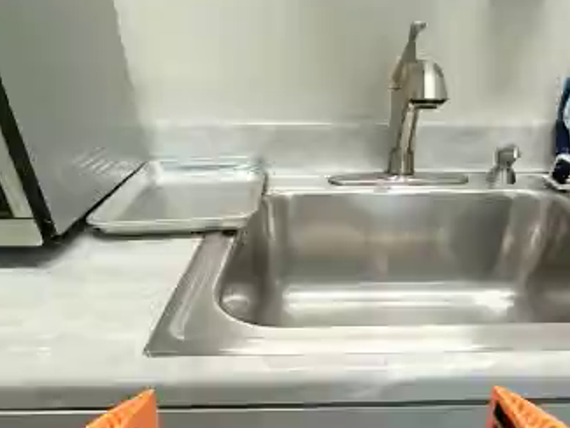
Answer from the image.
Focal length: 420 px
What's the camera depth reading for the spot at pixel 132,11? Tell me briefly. Close to 83.4cm.
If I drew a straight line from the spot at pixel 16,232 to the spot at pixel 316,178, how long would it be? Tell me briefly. About 49.0cm.
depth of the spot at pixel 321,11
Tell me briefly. Estimated at 82.1cm.
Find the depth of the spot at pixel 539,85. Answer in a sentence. The camera is 83.6cm from the spot at pixel 539,85.
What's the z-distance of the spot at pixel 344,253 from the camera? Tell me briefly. Approximately 78.7cm.
